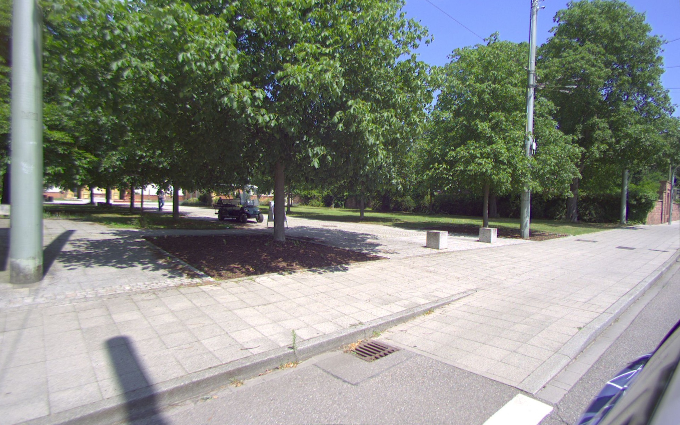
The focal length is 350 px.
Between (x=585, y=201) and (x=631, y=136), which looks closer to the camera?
(x=631, y=136)

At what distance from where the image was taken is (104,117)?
644cm

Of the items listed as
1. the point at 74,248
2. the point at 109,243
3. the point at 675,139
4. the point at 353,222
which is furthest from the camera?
the point at 675,139

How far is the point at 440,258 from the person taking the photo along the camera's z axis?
8.43 meters

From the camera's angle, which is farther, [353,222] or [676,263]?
[353,222]

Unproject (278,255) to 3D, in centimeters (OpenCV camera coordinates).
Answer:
(-128, 101, 787)

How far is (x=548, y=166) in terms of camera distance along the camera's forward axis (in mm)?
16408

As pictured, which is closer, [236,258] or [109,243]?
[236,258]

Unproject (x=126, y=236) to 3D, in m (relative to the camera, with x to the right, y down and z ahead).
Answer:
(-5.45, 0.69, 9.18)

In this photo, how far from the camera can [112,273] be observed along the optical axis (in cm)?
559

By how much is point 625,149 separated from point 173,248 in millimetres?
24350

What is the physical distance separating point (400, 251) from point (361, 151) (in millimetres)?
3694

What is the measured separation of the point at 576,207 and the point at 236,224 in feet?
78.0

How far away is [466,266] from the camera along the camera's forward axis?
7723mm

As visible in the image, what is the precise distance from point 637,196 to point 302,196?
42.8 meters

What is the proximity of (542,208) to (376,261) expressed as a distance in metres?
28.2

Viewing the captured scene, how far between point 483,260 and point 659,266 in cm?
440

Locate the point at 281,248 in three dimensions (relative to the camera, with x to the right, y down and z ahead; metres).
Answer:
(-1.28, 0.92, 8.39)

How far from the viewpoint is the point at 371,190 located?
11236 millimetres

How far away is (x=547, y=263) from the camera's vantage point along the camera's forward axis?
8595mm

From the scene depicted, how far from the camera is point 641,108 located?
78.9ft

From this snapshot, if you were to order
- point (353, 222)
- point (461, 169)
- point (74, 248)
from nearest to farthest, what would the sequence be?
point (74, 248), point (461, 169), point (353, 222)

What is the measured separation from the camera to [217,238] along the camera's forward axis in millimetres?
10077
